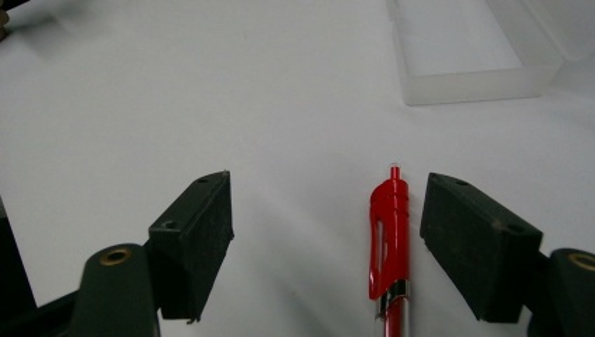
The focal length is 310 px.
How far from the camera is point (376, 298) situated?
0.111 m

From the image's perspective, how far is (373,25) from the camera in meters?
0.225

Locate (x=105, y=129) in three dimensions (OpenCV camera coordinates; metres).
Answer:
(-0.132, -0.027, 0.210)

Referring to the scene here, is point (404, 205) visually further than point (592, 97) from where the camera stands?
No

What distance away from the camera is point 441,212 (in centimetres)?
8.8

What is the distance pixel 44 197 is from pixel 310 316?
17.4 centimetres

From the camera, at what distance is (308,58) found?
0.216 m

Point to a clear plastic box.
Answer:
(465, 63)

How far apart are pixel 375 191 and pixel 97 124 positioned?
0.199 metres

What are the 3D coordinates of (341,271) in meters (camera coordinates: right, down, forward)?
(0.018, 0.042, 0.123)

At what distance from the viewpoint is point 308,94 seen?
0.192 m

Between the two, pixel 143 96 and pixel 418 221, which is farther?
pixel 143 96

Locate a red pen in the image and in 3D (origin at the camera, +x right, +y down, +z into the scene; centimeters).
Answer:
[389,239], at (3.6, 2.8, 11.8)

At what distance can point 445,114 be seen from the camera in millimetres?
162

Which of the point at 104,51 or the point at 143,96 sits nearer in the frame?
the point at 143,96

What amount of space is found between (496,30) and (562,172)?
113 millimetres

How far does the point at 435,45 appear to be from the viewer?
0.649 feet

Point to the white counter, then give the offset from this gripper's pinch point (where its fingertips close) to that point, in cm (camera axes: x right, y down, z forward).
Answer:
(212, 91), offset (-6.8, -6.0, 10.1)

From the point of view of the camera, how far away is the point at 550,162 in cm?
13.4

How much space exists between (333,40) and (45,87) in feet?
0.816
